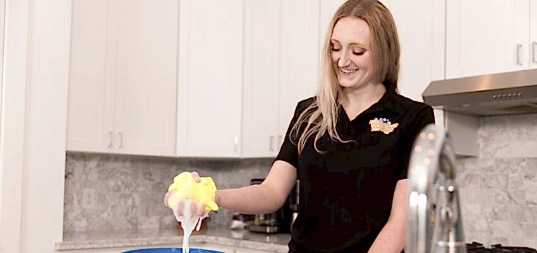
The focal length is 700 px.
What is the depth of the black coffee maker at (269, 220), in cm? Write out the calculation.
Edge pixels: (240, 214), (293, 214)
Physical size: about 28.3 cm
Apparent size = 293 - 240 = 53 px
Distance = focal length * physical size / apparent size = 700 * 28.3 / 53 = 373.8 cm
